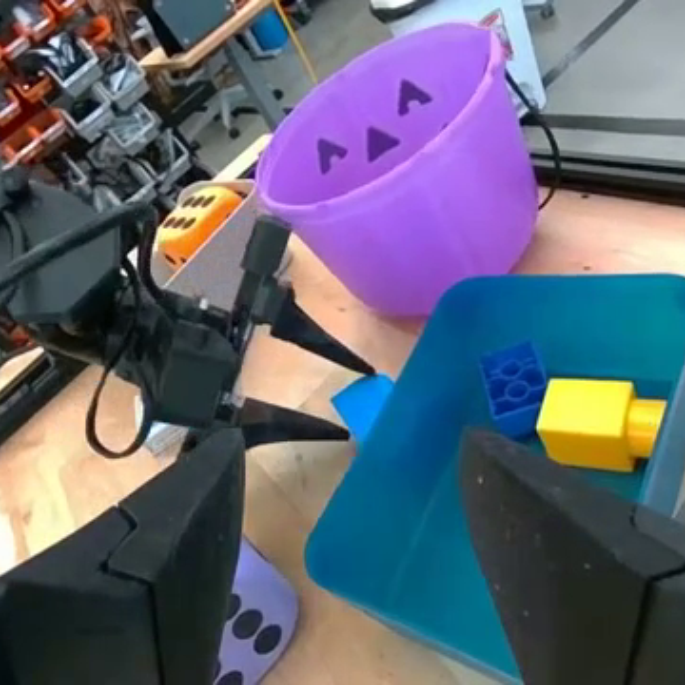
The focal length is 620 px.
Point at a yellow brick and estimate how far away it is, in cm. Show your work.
Location: (587, 423)
Edges: (594, 469), (604, 378)
Size in pixels = sqrt((604 - 594)^2 + (469 - 378)^2) = 92 px
Physical size ≈ 4.3 cm
Distance from the camera = focal length * physical size / size in pixels = 620 * 4.3 / 92 = 29.0 cm
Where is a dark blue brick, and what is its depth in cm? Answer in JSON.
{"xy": [508, 375], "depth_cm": 33.5}
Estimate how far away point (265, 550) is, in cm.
37.3
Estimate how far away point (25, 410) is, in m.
0.67
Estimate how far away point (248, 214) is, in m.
0.54
